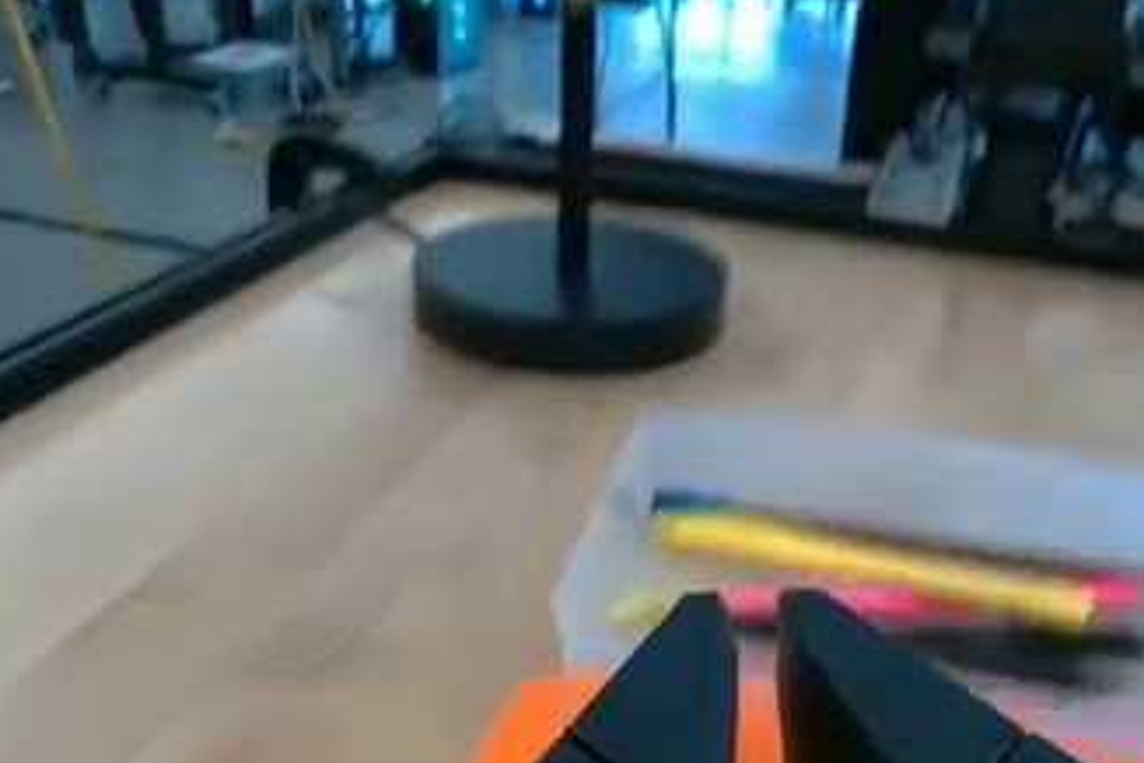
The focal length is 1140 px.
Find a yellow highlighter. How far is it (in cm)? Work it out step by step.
Pixel: (722, 537)
Endpoints: (654, 523), (1093, 611)
Size in pixels = sqrt((1093 - 654)^2 + (611 - 523)^2) = 448 px
Actual size: about 14.2 cm
Distance from the camera = focal length * actual size / size in pixels = 1140 * 14.2 / 448 = 36.1 cm
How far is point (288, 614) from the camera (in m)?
0.345
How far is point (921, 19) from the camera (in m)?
1.052
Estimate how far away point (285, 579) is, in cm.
36.0
